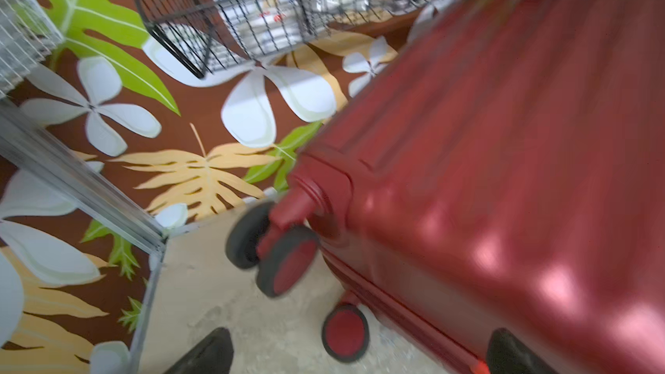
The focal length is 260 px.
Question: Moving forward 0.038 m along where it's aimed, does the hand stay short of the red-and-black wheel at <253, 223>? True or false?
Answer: True.

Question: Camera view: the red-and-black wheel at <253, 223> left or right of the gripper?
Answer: Left.

